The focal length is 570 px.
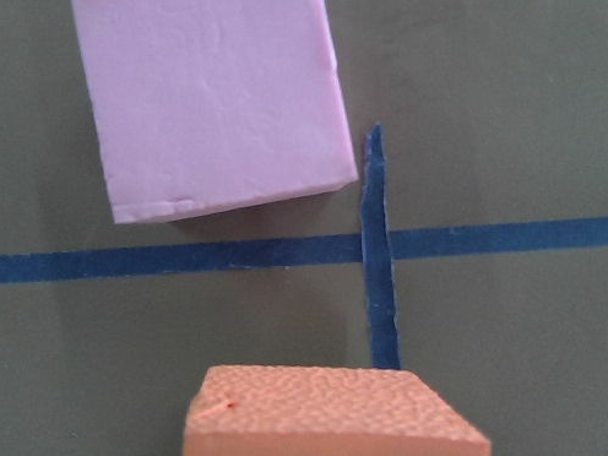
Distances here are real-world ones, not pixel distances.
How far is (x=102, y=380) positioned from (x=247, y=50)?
0.407 ft

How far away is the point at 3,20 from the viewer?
191 mm

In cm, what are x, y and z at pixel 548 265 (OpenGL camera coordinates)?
(8.2, -1.2, -19.7)

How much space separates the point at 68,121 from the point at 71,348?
0.256 feet

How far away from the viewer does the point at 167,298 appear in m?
0.19

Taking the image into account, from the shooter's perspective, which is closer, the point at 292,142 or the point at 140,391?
the point at 292,142

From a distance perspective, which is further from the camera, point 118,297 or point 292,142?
point 118,297

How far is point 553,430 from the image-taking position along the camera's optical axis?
7.80 inches

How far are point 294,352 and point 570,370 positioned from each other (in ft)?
0.30

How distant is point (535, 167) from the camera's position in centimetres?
19.7

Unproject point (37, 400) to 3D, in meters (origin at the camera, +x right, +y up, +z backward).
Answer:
(-0.091, -0.059, -0.192)

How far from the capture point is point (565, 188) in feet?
0.65

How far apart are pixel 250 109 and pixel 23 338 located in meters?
0.12

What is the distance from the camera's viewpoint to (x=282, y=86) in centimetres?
13.5

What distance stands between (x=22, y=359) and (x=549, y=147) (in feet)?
0.64

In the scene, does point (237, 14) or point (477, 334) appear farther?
point (477, 334)

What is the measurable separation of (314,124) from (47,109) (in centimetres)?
10.9

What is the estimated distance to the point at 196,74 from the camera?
134 mm

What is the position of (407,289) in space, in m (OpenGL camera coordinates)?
(0.035, -0.021, -0.196)

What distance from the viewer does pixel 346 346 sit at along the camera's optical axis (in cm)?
19.5

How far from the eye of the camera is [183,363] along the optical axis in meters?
0.19
